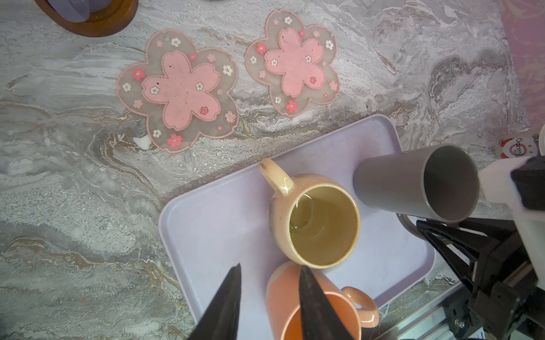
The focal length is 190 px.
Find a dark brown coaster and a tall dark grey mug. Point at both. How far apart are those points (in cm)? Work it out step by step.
Dark brown coaster: at (97, 25), depth ≈ 23.3 cm
Tall dark grey mug: at (392, 188), depth ≈ 23.5 cm
Gap in the image plane ≈ 40.6 cm
Depth gap = 23.5 − 23.3 = 0.2 cm
Distance = √(gap in the image plane² + depth gap²) = √(40.6² + 0.2²) = 40.6 cm
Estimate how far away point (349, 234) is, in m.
0.215
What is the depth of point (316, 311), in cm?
6.5
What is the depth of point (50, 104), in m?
0.228
